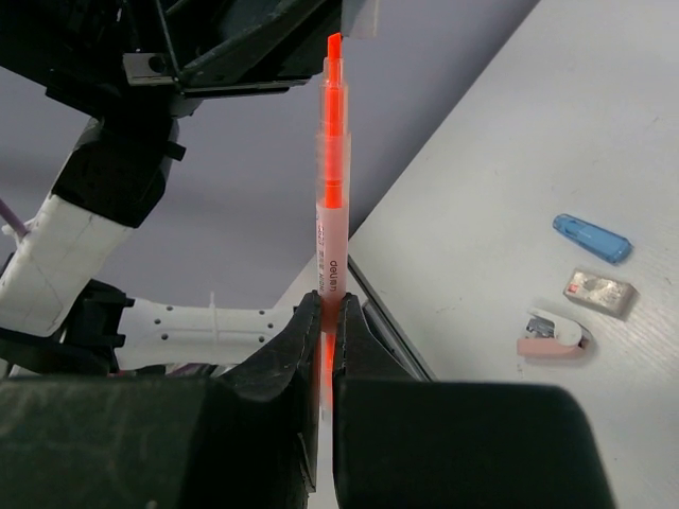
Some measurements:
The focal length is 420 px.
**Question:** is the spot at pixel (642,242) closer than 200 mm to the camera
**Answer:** No

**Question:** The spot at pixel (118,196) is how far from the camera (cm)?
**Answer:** 27.3

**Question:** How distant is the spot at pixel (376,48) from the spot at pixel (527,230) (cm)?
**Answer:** 37.7

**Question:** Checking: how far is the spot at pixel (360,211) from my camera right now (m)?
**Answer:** 0.795

